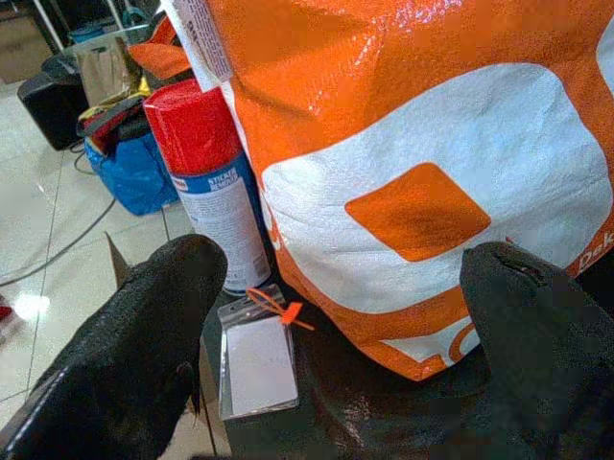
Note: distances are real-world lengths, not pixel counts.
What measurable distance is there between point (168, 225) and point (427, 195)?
4.305 ft

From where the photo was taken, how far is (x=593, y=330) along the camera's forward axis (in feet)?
0.209

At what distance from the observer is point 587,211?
24.5 cm

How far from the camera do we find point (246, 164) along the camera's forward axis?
30.5 centimetres

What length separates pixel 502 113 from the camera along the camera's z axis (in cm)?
18.3

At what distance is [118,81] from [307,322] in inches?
57.92

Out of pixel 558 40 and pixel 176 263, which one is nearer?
pixel 176 263

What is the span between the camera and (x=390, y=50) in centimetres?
15.8

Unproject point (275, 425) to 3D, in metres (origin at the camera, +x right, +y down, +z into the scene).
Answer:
(-0.026, 0.146, 0.293)

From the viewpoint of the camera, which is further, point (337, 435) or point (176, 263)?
point (337, 435)

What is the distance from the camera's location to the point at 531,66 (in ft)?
0.565

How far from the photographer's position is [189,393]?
0.077 m

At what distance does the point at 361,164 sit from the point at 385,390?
193 mm

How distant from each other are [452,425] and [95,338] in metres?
0.280

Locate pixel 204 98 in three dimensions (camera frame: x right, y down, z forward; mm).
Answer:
(-72, -91, 266)

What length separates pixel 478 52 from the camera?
0.532ft

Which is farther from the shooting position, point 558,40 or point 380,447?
point 380,447

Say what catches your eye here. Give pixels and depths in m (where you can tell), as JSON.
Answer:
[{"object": "red-capped spray can", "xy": [216, 181], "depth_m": 0.293}, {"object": "orange tie", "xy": [278, 308]}, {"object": "clear plastic tag", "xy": [256, 364]}]
